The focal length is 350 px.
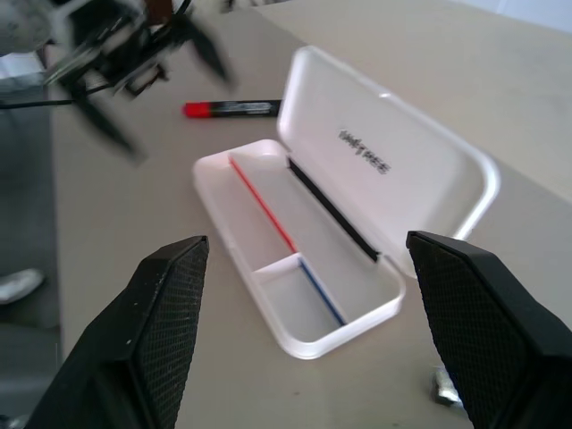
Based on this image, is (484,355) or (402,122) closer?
(484,355)

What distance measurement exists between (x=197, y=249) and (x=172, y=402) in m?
0.037

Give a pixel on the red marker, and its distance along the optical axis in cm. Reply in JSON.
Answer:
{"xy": [230, 108], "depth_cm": 40.9}

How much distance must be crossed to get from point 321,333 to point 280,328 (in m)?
0.031

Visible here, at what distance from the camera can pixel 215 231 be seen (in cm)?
28.6

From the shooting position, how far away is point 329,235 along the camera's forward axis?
27.5 centimetres

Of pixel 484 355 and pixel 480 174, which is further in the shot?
pixel 480 174

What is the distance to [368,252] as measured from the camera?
0.256 m

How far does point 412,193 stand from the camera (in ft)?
0.728

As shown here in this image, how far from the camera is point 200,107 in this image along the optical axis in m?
0.410

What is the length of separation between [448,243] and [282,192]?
233 millimetres

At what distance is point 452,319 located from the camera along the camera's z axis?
7.8cm

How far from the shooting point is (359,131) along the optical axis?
25.2 cm

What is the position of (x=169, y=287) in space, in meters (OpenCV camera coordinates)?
(-0.023, 0.015, 0.071)

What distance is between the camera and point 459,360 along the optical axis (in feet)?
0.243

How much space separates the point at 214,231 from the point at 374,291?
132 mm

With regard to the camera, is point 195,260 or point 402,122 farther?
point 402,122

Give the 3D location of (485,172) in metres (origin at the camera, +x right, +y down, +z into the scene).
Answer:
(0.102, -0.022, 0.176)
